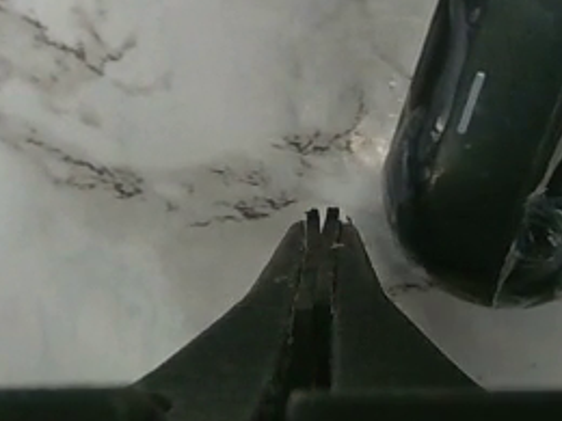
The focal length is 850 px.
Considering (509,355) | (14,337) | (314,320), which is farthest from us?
(14,337)

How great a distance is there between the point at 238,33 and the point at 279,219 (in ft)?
0.125

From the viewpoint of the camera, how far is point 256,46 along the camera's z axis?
167 millimetres

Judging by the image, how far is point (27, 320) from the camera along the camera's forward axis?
209 millimetres

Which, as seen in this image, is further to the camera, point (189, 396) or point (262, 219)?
point (262, 219)

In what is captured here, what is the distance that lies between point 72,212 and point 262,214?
48 mm

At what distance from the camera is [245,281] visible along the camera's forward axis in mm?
181

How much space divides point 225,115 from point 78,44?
0.038 meters

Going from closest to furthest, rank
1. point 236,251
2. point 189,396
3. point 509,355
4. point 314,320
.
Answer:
point 189,396 → point 314,320 → point 509,355 → point 236,251

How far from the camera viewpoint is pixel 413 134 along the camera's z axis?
13.4 cm

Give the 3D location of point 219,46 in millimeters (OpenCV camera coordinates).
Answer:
(-12, -33, 170)

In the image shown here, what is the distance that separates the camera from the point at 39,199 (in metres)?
0.199

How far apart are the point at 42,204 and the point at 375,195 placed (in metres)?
0.080

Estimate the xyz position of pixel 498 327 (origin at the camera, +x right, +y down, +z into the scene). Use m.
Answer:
(0.041, 0.022, 0.159)

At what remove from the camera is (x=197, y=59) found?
17.3 cm

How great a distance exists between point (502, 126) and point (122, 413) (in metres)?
0.096

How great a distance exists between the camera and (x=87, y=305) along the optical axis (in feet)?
0.658

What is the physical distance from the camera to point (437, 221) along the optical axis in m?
0.132

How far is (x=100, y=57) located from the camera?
0.183 meters

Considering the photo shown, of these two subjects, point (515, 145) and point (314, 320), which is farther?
point (515, 145)

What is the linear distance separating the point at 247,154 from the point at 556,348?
0.232 feet

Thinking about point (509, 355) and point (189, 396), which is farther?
point (509, 355)

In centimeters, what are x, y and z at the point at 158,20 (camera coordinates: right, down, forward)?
(-2.5, -3.9, 17.4)
